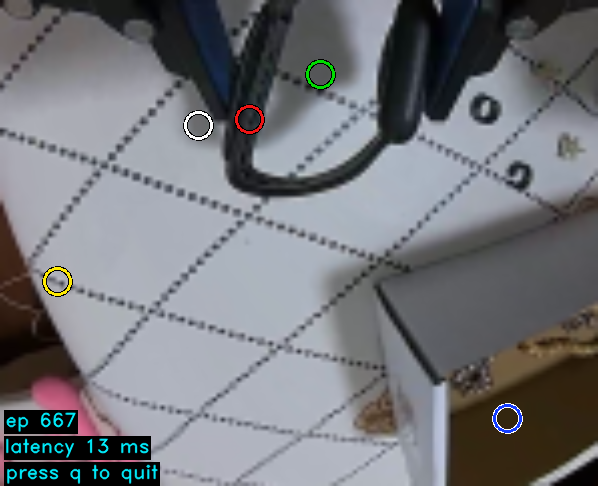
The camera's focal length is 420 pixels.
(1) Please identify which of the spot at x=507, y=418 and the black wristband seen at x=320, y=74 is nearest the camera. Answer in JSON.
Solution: {"estimate": "black wristband seen at x=320, y=74"}
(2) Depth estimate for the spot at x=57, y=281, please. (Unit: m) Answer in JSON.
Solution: {"estimate_m": 0.171}
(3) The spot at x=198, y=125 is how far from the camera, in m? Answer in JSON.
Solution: {"estimate_m": 0.157}
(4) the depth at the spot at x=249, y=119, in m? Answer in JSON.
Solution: {"estimate_m": 0.113}
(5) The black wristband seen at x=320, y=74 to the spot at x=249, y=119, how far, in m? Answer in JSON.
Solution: {"estimate_m": 0.058}
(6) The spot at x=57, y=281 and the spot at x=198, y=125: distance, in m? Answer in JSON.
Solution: {"estimate_m": 0.096}
